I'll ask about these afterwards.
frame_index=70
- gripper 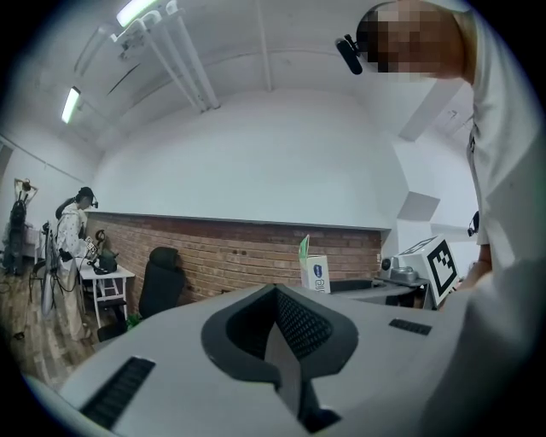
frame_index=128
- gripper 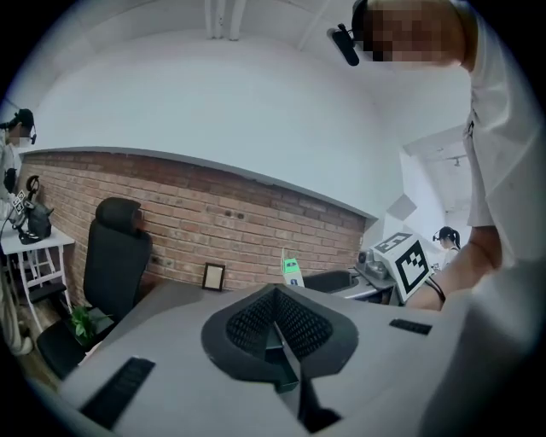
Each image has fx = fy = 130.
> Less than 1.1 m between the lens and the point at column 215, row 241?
Yes.
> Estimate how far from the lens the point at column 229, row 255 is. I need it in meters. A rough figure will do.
~0.73 m.
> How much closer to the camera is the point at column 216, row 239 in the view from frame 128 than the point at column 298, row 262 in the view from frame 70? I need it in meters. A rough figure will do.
0.19 m.
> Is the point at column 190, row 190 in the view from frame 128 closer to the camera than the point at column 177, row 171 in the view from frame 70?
Yes.
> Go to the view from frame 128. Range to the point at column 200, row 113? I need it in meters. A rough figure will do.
~0.55 m.
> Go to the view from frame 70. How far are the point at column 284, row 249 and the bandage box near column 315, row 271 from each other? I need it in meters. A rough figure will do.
~0.83 m.
